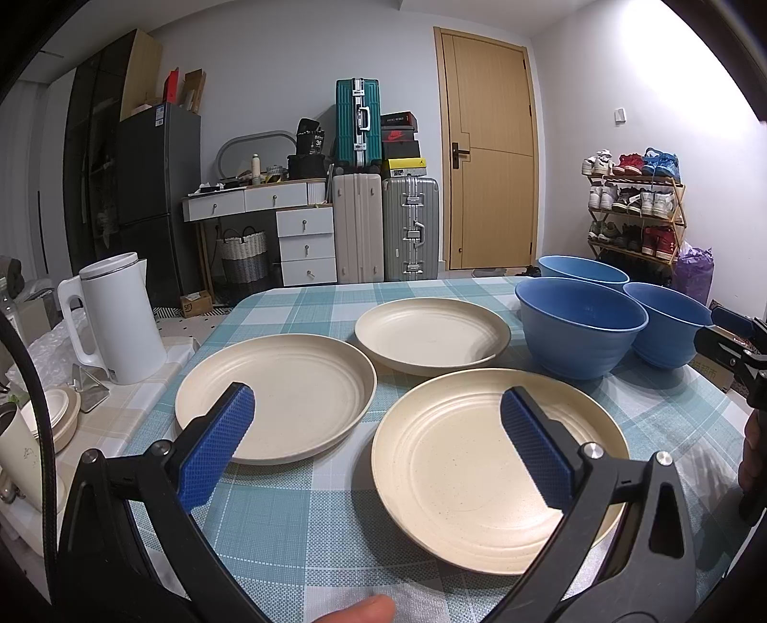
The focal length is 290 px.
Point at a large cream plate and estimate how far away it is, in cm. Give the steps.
Location: (416, 336)
Edge pixels: (357, 337), (510, 337)
Apparent span = 510 − 357 = 153 px
Physical span ≈ 22.4 cm
Depth = focal length × physical span ÷ apparent span = 290 × 22.4 ÷ 153 = 42.5 cm
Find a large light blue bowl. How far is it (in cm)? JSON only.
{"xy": [581, 327], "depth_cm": 23.9}
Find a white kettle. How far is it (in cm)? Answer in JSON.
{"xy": [139, 342], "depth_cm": 46.7}
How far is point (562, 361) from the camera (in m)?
0.28
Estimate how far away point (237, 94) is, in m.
2.08
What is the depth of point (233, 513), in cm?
16.4
